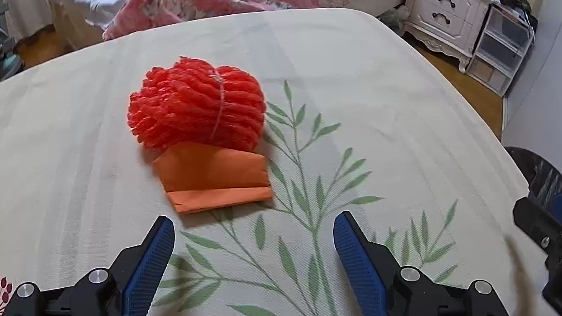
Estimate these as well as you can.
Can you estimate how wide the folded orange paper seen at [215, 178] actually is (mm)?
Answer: My estimate is 33 mm.
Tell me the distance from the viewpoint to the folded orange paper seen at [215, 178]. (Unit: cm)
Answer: 13.9 cm, roughly.
